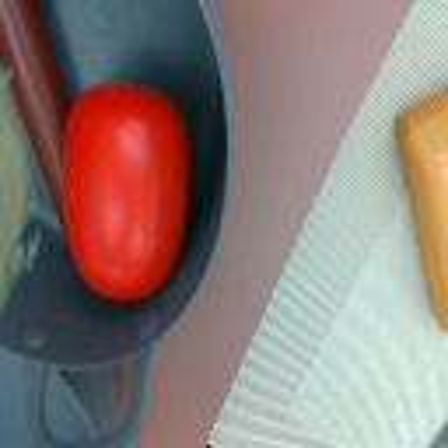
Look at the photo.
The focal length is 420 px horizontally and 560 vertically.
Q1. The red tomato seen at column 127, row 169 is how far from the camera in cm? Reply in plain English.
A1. Seen from the camera, the red tomato seen at column 127, row 169 lies at a depth of 15.1 cm.

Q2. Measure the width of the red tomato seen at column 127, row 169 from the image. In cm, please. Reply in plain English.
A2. The red tomato seen at column 127, row 169 is approximately 4.5 cm in width.

